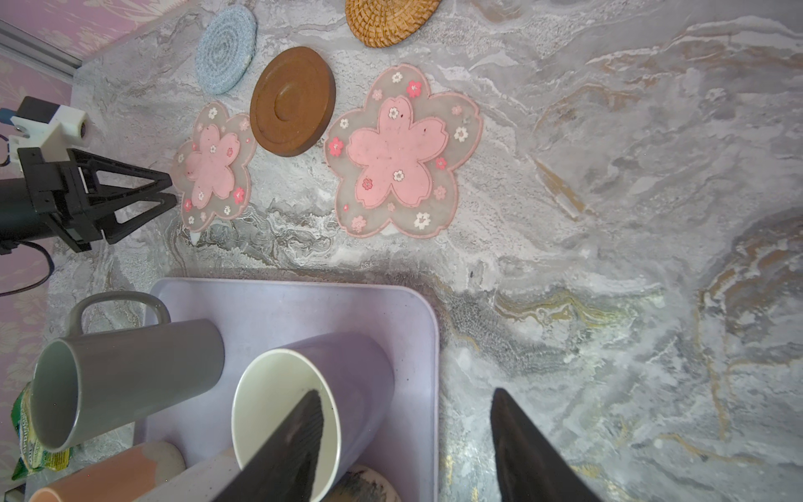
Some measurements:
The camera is 230mm above the table.
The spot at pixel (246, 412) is 83mm above the table.
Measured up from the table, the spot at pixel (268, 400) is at 68mm.
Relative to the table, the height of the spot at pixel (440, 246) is 0mm.
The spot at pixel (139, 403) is 78mm above the table.
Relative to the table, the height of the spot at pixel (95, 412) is 107mm.
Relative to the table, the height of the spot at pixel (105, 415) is 101mm.
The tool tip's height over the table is 138mm.
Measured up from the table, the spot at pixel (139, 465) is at 43mm.
